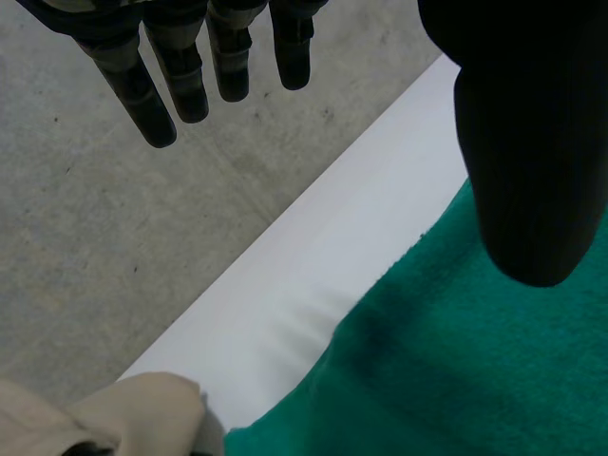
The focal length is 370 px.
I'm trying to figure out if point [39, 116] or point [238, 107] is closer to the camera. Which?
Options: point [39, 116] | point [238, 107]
point [39, 116]

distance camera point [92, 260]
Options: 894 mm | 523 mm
523 mm

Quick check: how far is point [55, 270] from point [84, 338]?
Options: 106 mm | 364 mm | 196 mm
106 mm

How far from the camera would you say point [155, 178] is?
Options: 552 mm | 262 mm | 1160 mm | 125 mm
552 mm

